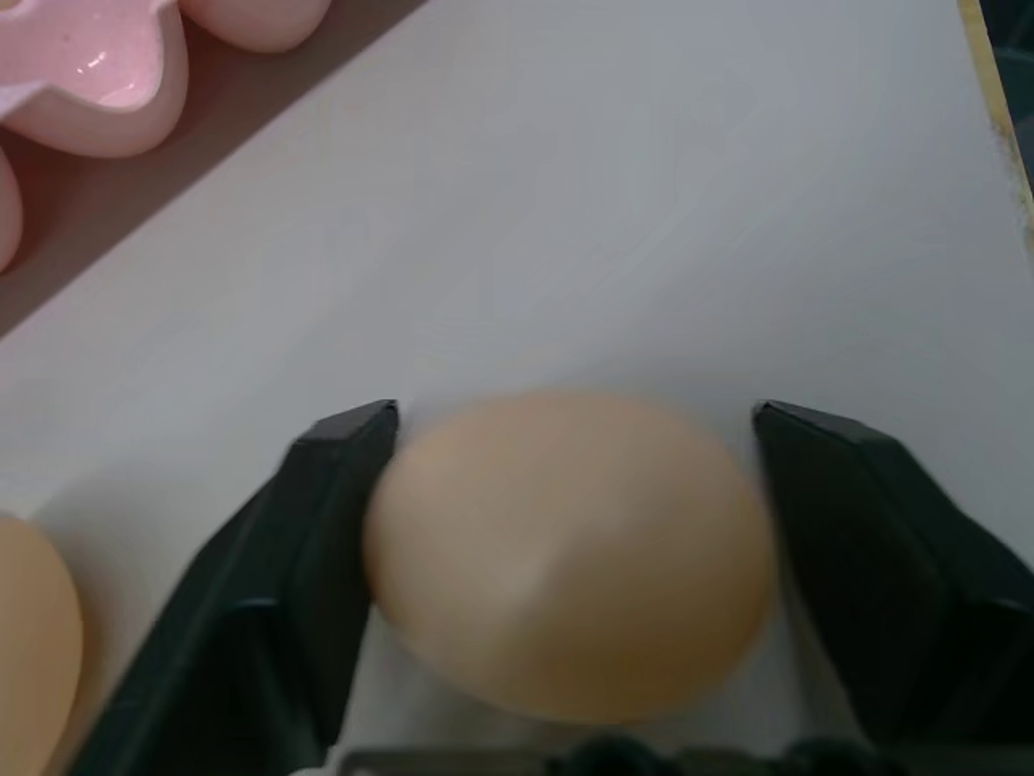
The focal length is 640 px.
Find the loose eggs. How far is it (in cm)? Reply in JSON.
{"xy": [566, 550], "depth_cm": 6.6}
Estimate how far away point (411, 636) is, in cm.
7.1
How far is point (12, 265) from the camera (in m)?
0.133
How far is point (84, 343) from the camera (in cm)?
12.1
